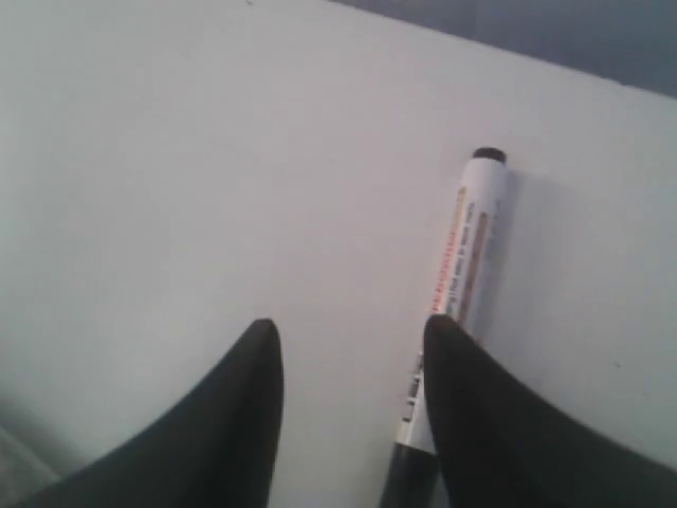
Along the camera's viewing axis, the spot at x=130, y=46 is 25.3 cm out.
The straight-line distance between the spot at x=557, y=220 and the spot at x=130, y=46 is 20.8 cm.
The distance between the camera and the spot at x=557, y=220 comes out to 18.4 cm.
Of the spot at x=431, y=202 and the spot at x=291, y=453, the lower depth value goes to the spot at x=291, y=453.
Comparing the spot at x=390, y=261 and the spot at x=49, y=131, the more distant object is the spot at x=49, y=131.
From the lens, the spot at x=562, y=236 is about 18.1 cm away.
